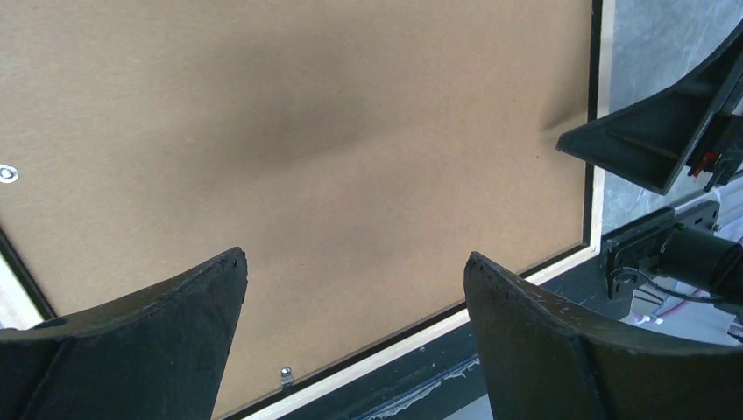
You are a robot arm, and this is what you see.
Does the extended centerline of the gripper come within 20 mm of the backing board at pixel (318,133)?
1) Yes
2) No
2
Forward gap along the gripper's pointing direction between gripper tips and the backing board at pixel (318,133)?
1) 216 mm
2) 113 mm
2
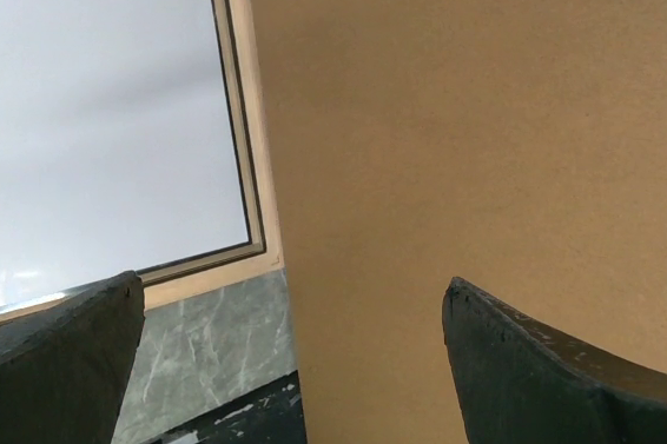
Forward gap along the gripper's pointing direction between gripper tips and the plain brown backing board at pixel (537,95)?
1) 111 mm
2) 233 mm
1
